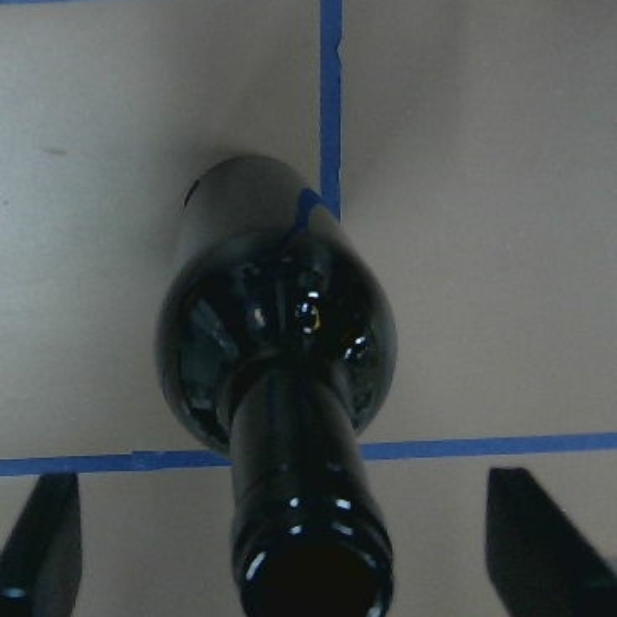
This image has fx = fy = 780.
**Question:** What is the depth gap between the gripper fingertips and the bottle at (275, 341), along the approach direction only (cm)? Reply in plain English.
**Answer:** Moving straight along its axis, the tool tip reaches the level of the bottle at (275, 341) after 4.3 centimetres.

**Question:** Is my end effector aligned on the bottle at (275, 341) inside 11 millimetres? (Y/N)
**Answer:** N.

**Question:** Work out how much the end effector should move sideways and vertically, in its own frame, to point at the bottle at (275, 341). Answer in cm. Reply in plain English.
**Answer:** The alignment correction needed for the bottle at (275, 341) in the gripper frame is 0.2 centimetres to the right and 2.2 centimetres up.

